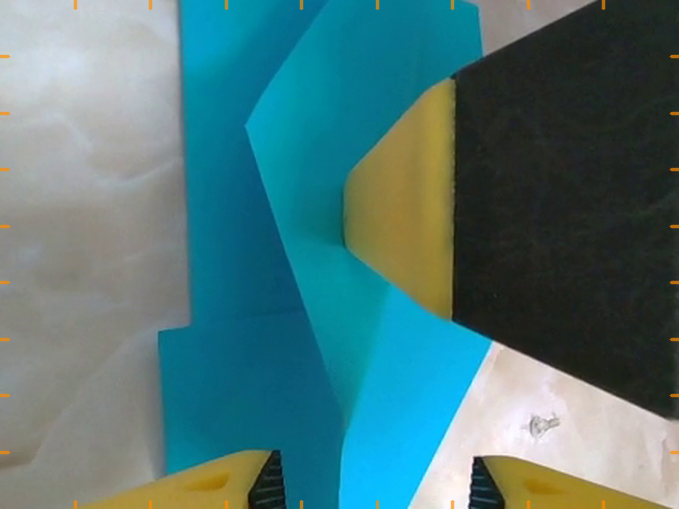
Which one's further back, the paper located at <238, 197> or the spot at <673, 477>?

the spot at <673, 477>

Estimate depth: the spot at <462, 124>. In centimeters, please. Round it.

9 cm

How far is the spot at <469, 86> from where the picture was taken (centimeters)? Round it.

9 cm

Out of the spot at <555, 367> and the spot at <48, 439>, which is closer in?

the spot at <555, 367>

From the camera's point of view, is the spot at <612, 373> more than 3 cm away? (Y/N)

Y

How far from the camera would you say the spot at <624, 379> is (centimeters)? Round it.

7 cm

